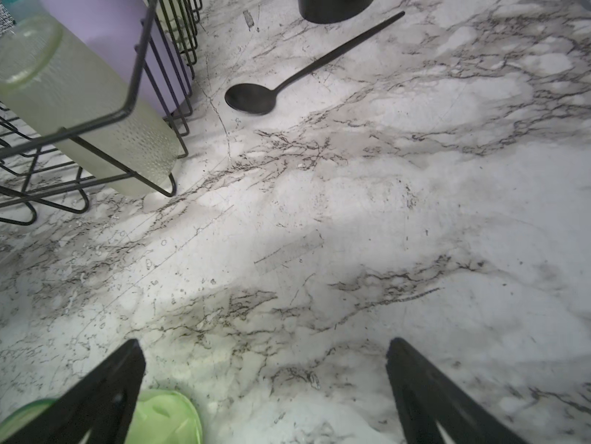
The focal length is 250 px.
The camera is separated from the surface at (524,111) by 8.4in.
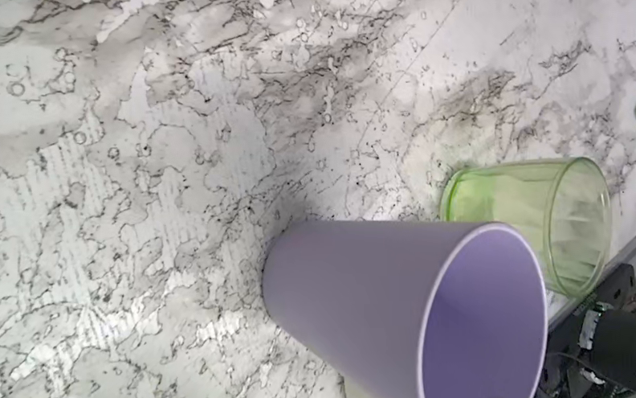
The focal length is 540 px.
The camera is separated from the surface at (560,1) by 18.7in.
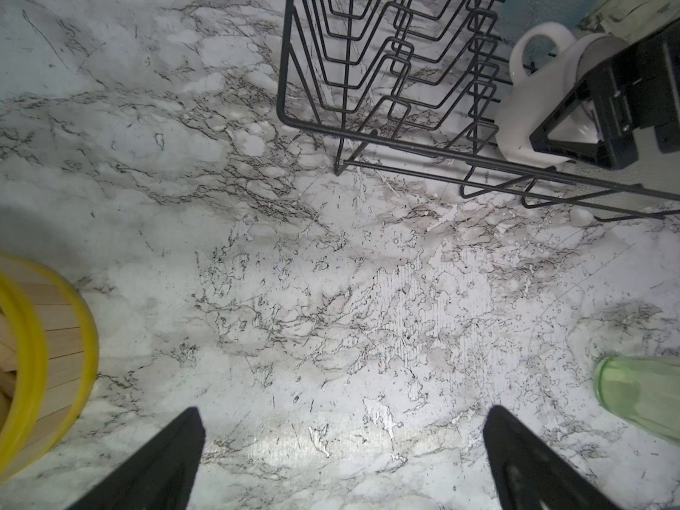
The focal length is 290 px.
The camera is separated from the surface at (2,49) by 9.7in.
